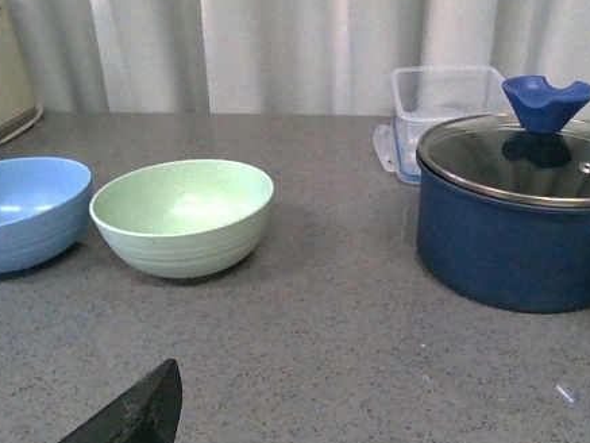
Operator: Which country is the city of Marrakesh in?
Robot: Morocco
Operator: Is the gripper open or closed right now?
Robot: Can't tell from this view
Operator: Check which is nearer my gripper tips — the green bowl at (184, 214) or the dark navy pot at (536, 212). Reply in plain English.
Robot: Nearer: the dark navy pot
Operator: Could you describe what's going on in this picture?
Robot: A speckled grey-brown surface holds a blue bowl, a pale green bowl, a clear plastic container and a dark blue pot with a glass lid. White curtain-like fabric hangs behind them, and part of a beige object shows at the upper left. A black piece, probably part of the gripper, pokes in at the bottom.
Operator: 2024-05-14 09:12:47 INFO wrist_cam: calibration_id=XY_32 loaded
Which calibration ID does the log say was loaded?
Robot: The log says calibration ID XY_32 was loaded.
